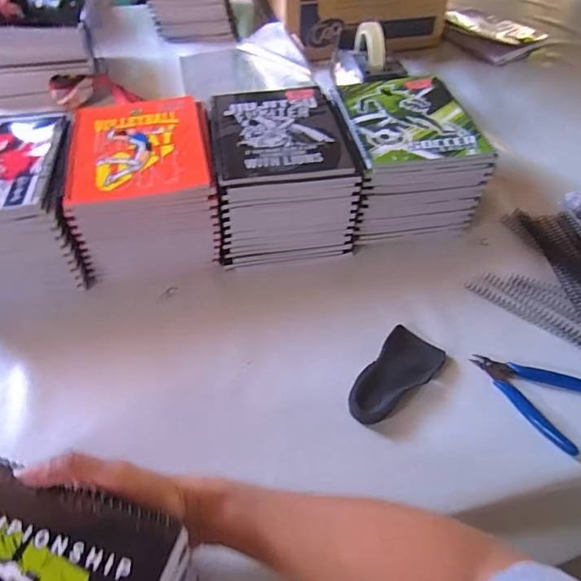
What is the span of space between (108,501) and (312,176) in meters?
0.373

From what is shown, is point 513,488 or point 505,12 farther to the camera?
point 505,12

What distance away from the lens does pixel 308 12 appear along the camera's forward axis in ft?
2.852

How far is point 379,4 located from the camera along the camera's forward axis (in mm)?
874

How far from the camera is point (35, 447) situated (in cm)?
41.5

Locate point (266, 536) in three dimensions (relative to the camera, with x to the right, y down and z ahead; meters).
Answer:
(-0.016, 0.165, 0.304)

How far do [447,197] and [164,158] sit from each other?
33.6cm

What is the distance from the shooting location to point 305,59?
91.9 cm

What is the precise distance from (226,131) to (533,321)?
417mm

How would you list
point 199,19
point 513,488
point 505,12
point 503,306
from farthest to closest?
1. point 505,12
2. point 199,19
3. point 503,306
4. point 513,488

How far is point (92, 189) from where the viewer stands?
1.623ft

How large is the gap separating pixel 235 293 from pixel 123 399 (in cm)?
17.0

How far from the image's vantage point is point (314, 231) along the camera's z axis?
559 mm

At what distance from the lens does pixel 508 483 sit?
403 millimetres

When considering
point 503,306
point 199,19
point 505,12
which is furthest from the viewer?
point 505,12

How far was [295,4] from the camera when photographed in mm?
852

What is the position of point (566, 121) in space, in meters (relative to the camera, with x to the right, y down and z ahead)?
(0.475, -0.289, 0.797)

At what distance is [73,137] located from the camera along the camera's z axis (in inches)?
21.74

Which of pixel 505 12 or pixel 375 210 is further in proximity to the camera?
pixel 505 12

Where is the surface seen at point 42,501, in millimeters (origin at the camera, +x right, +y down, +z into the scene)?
(-151, 129, 283)

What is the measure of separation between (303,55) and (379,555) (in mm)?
883

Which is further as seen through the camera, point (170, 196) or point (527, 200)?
point (527, 200)

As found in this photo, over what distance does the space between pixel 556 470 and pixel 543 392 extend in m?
0.079
